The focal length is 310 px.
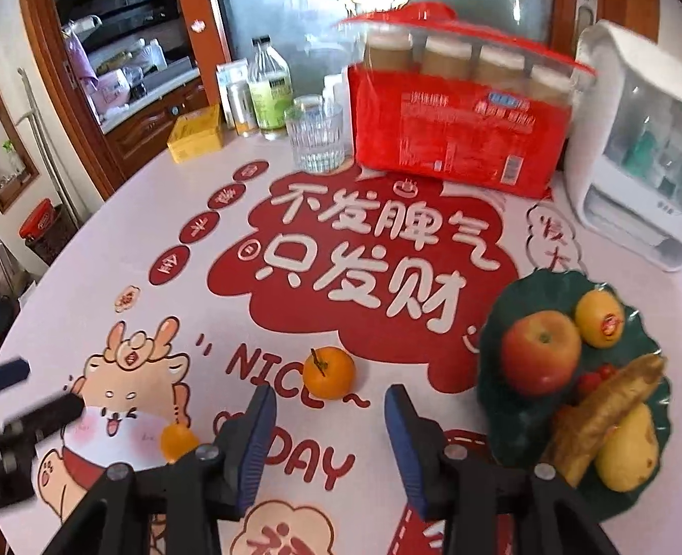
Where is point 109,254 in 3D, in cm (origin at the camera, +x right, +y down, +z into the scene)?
(-34.0, -4.4, 36.8)

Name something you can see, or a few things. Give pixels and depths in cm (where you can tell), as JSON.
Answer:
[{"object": "long brown root", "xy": [604, 417]}, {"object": "pear", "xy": [629, 452]}, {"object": "apple", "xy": [540, 351], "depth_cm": 18.2}, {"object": "lemon", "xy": [599, 318]}, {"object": "tablecloth", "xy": [176, 246], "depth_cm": 35.8}]

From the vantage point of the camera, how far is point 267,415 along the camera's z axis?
0.322 feet

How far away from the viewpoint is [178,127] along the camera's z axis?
0.535 metres

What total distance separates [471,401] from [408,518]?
103 millimetres

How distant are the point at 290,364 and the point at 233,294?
100 millimetres

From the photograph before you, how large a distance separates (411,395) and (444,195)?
0.265 meters

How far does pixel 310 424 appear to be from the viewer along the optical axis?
21.5cm

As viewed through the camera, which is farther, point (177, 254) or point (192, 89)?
point (192, 89)

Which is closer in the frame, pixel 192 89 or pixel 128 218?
pixel 128 218

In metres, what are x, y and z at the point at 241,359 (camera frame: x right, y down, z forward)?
(-0.087, 0.070, 0.254)

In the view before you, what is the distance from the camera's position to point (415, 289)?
28.9 cm

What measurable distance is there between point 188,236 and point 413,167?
308mm

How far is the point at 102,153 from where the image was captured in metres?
0.905

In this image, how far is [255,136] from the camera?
1.782 ft

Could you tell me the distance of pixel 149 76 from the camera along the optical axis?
106.9 cm

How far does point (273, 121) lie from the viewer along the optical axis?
1.625 ft

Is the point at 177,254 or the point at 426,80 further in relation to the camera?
the point at 177,254
